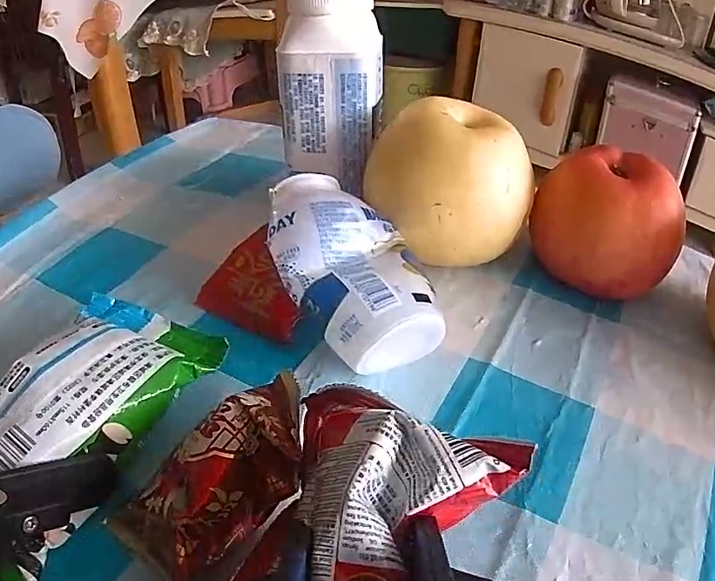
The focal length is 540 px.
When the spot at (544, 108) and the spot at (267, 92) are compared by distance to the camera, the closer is the spot at (544, 108).
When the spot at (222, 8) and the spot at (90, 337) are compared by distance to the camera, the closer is the spot at (90, 337).
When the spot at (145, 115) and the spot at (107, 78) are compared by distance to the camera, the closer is the spot at (107, 78).
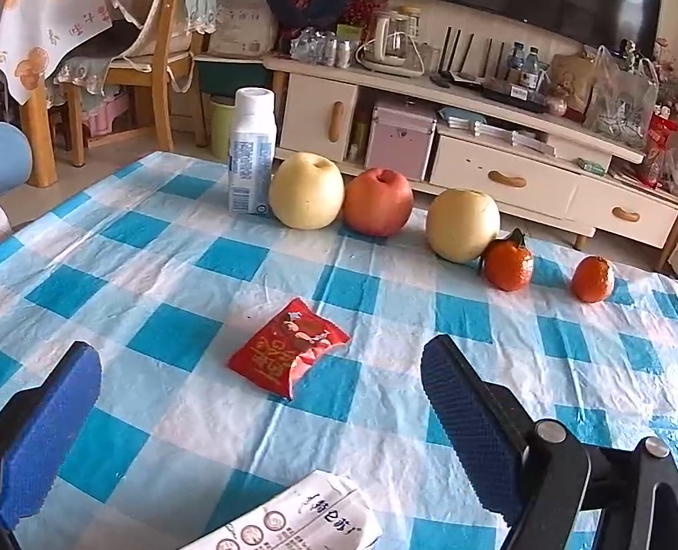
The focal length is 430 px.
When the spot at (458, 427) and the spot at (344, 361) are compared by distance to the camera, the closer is the spot at (458, 427).
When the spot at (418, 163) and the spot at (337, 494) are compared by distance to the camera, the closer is the spot at (337, 494).
